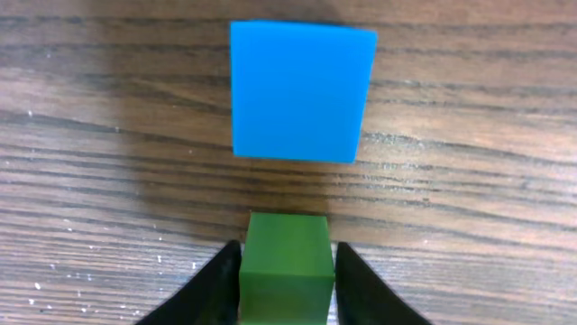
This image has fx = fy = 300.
Input: How far away from the viewer does the blue cube located at (302, 90) sit, in cm? No need to be exact.
Output: 6 cm
Input: Let me know whether the surface at (319, 248) is farther from the camera than 4 cm.
Output: Yes
Input: Kindly provide the distance between the surface at (319, 248) and the green cube located at (288, 248). Report lengths in cm. No need to be exact.
Output: 1 cm
Input: how far away is the surface at (96, 183) from the camera in this shot
Report lengths in cm. No need to be exact.
Output: 10 cm
Input: Out of the green cube located at (288, 248) and the surface at (517, 276), which one is the farther away?
Output: The surface at (517, 276)
Input: Compared with the surface at (84, 218), is the surface at (411, 49) farther from the camera?
Output: No
Input: How far off is the surface at (147, 24) from whoever took this picture, in cm? No need to be exact.
Output: 8 cm
Input: is the surface at (258, 143) closer than 4.1 cm to the camera
Output: No
